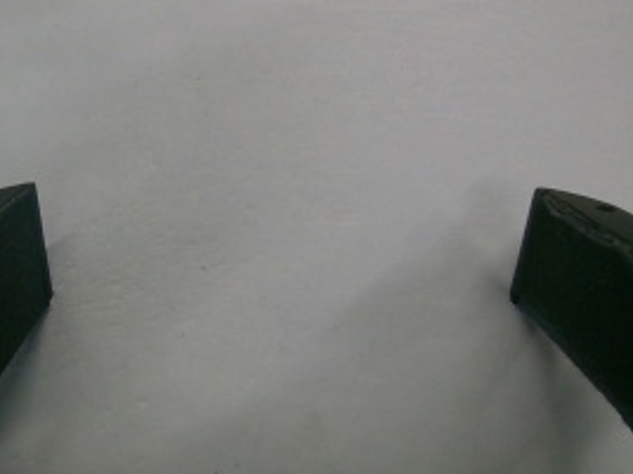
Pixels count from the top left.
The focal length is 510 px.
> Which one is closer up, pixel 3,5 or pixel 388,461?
Pixel 388,461
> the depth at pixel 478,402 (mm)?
98 mm
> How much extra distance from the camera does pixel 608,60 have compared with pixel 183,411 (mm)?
51 mm
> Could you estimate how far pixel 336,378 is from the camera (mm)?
95 mm
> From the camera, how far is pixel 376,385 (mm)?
96 mm
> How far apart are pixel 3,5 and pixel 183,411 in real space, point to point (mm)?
108 mm
